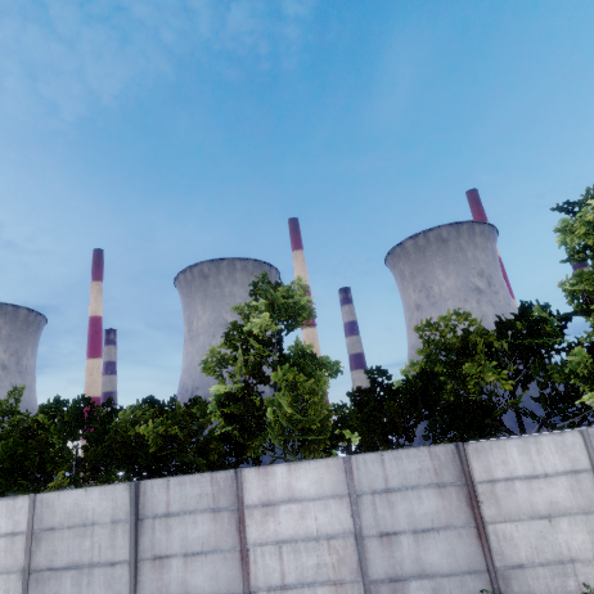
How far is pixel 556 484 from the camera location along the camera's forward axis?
32.9ft

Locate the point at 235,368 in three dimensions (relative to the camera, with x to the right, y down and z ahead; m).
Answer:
(-2.25, 2.69, 14.74)

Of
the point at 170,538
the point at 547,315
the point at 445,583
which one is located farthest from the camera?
the point at 547,315

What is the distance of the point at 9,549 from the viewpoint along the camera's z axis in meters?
10.5

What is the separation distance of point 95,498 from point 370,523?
7332 millimetres

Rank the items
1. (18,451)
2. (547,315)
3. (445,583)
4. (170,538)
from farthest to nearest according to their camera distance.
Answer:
(547,315), (18,451), (170,538), (445,583)

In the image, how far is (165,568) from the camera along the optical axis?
10176 mm

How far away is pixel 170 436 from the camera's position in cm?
1487

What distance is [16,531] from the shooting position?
10.7 meters

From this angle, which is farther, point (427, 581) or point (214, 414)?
point (214, 414)

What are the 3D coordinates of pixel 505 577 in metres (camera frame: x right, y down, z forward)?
(4.78, 6.53, 9.52)

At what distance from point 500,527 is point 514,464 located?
1.50 meters

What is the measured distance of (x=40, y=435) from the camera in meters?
18.0

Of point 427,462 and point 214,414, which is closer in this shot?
point 427,462

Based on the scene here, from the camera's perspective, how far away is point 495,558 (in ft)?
31.6

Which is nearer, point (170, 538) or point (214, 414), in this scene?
point (170, 538)

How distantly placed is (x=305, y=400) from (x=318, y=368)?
109cm

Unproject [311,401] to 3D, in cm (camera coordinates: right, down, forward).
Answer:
(40, 314, 1194)

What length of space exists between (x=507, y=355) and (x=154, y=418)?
1561cm

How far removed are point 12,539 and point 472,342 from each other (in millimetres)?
18166

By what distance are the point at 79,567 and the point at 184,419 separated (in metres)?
4.96

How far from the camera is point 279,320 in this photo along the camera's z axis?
14863 millimetres

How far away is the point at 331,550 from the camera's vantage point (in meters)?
10.0
